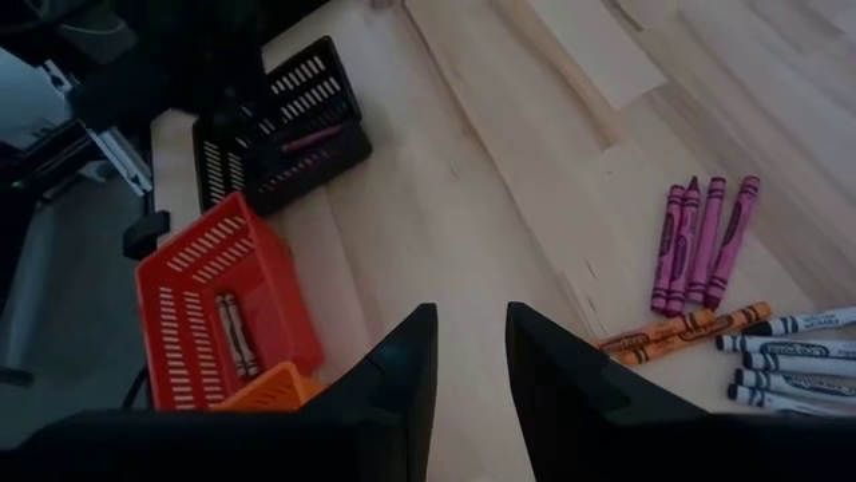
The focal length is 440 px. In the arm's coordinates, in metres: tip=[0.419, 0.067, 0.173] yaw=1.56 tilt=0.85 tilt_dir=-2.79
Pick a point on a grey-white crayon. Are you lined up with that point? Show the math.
Grey-white crayon: pixel (780, 383)
Where the gripper would land if lowered vertically: (559, 389)
Gap right in the image ~ 0.111 m
Gap up in the image ~ -0.002 m
Image right, in the arm's axes = (cos(yaw), sin(yaw)) = (cos(1.56), sin(1.56)) = (0.011, 1.000)
Image up, in the arm's axes = (-sin(yaw), cos(yaw)) = (-1.000, 0.011)
Move = gap right * image right + gap up * image up = 0.111 * (0.011, 1.000) + (-0.002) * (-1.000, 0.011) = (0.003, 0.111) m
New position = tip + move = (0.419, 0.067) + (0.003, 0.111) = (0.422, 0.178) m
Distance to move = sqrt(0.003**2 + 0.111**2) = 0.111 m
Lined up (within 0.02 m)? 0.111 >= 0.02, so no
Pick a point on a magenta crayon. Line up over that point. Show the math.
Magenta crayon: pixel (751, 188)
Where the gripper would land if lowered vertically: (559, 389)
Gap right in the image ~ 0.126 m
Gap up in the image ~ 0.109 m
Image right, in the arm's axes = (cos(yaw), sin(yaw)) = (cos(1.56), sin(1.56)) = (0.011, 1.000)
Image up, in the arm's axes = (-sin(yaw), cos(yaw)) = (-1.000, 0.011)
Move = gap right * image right + gap up * image up = 0.126 * (0.011, 1.000) + 0.109 * (-1.000, 0.011) = (-0.108, 0.127) m
New position = tip + move = (0.419, 0.067) + (-0.108, 0.127) = (0.311, 0.194) m
Distance to move = sqrt((-0.108)**2 + 0.127**2) = 0.167 m
Lined up already (within 0.02 m)? 0.167 >= 0.02, so no
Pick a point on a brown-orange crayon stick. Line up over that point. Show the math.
Brown-orange crayon stick: pixel (753, 313)
Where the gripper would land if lowered vertically: (559, 389)
Gap right in the image ~ 0.108 m
Gap up in the image ~ 0.034 m
Image right, in the arm's axes = (cos(yaw), sin(yaw)) = (cos(1.56), sin(1.56)) = (0.011, 1.000)
Image up, in the arm's axes = (-sin(yaw), cos(yaw)) = (-1.000, 0.011)
Move = gap right * image right + gap up * image up = 0.108 * (0.011, 1.000) + 0.034 * (-1.000, 0.011) = (-0.033, 0.108) m
New position = tip + move = (0.419, 0.067) + (-0.033, 0.108) = (0.386, 0.175) m
Distance to move = sqrt((-0.033)**2 + 0.108**2) = 0.113 m
Lined up already (within 0.02 m)? 0.113 >= 0.02, so no
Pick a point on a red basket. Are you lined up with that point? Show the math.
Red basket: pixel (228, 256)
Where the gripper would land if lowered vertically: (559, 389)
Gap right in the image ~ -0.259 m
Gap up in the image ~ 0.115 m
Image right, in the arm's axes = (cos(yaw), sin(yaw)) = (cos(1.56), sin(1.56)) = (0.011, 1.000)
Image up, in the arm's axes = (-sin(yaw), cos(yaw)) = (-1.000, 0.011)
Move = gap right * image right + gap up * image up = -0.259 * (0.011, 1.000) + 0.115 * (-1.000, 0.011) = (-0.118, -0.258) m
New position = tip + move = (0.419, 0.067) + (-0.118, -0.258) = (0.301, -0.191) m
Distance to move = sqrt((-0.118)**2 + (-0.258)**2) = 0.284 m
Lined up (within 0.02 m)? 0.284 >= 0.02, so no
